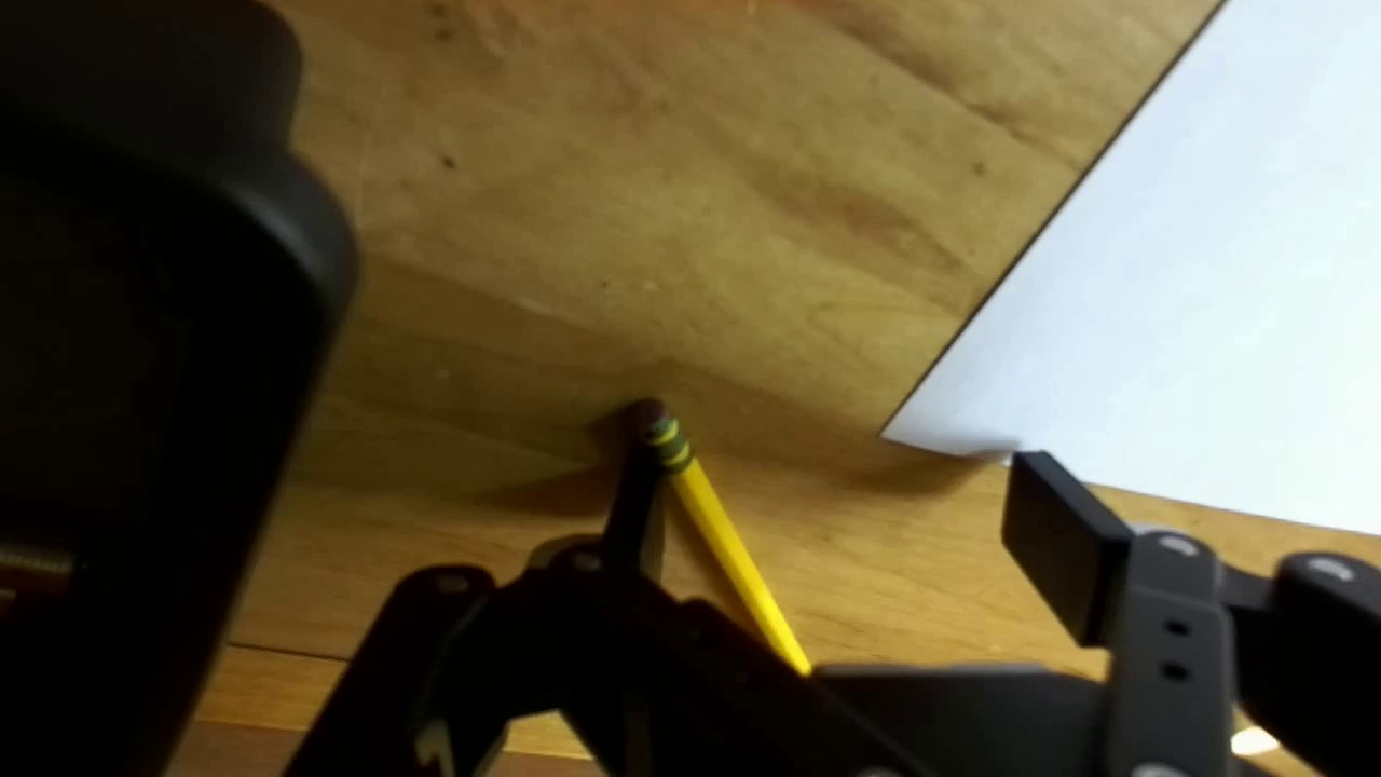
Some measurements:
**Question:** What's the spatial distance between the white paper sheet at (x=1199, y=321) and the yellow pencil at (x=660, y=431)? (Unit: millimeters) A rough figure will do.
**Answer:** Around 98 millimeters

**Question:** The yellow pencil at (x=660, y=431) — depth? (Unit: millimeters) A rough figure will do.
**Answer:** Around 147 millimeters

